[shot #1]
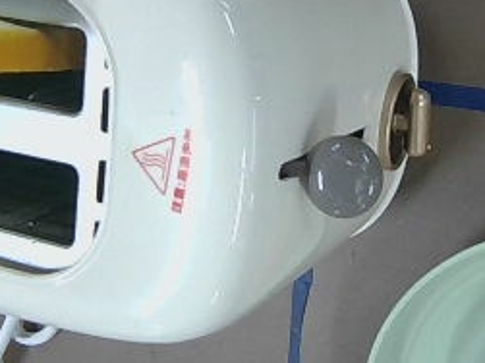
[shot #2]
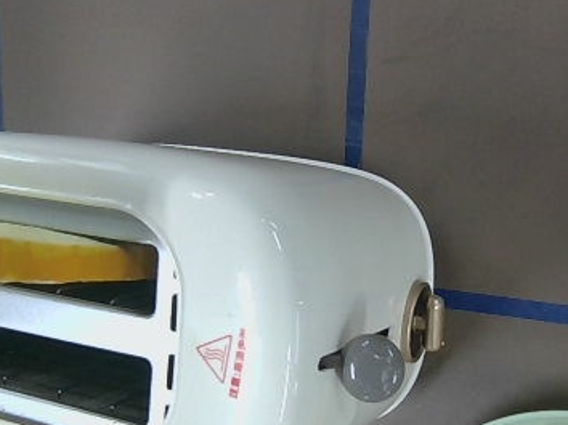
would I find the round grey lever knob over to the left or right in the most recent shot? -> right
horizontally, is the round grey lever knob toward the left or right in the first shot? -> right
